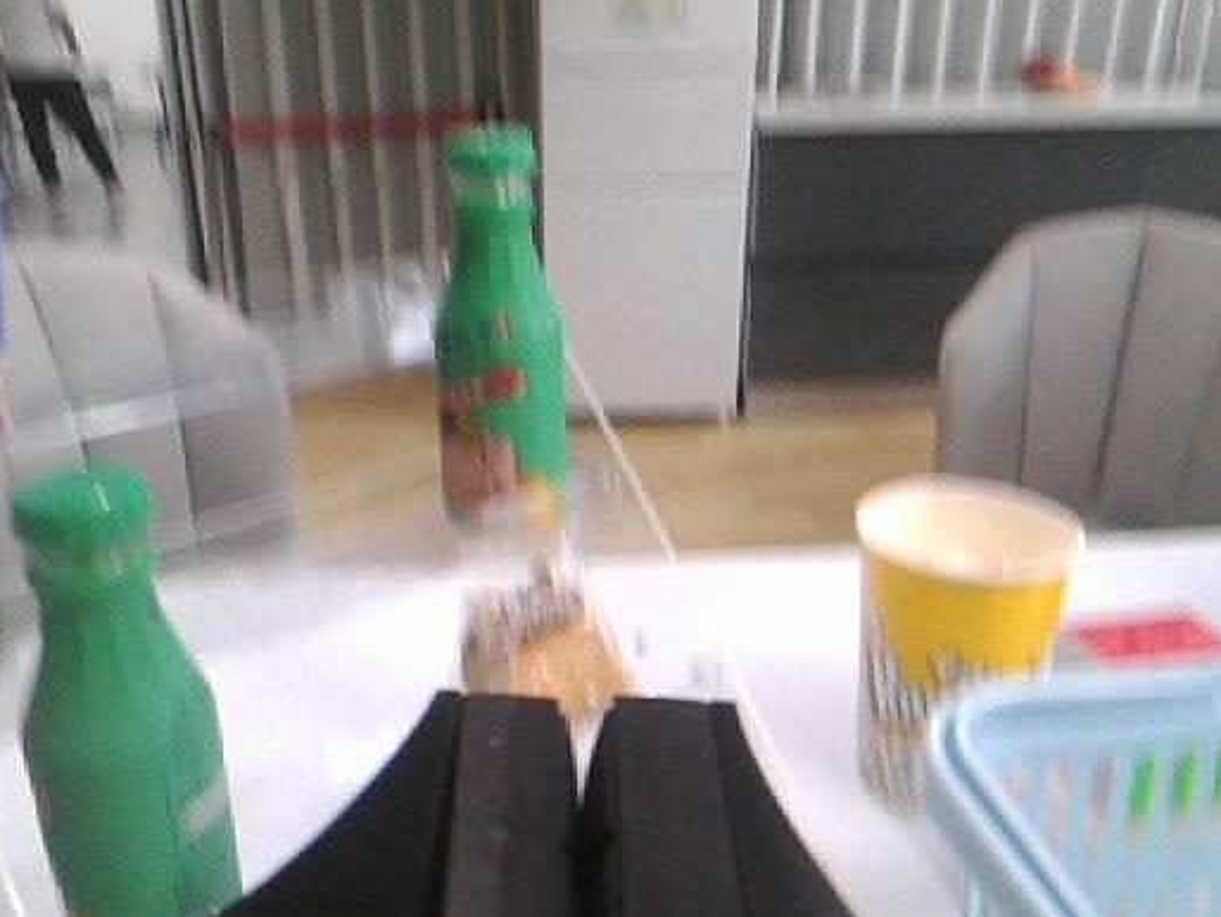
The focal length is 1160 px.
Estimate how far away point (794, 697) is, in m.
0.812
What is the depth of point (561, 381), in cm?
57.4
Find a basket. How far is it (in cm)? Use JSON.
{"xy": [1141, 823], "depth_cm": 49.9}
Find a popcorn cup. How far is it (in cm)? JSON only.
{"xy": [1003, 533], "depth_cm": 66.5}
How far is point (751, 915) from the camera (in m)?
0.081
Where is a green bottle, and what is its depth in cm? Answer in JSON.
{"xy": [122, 732], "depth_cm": 39.5}
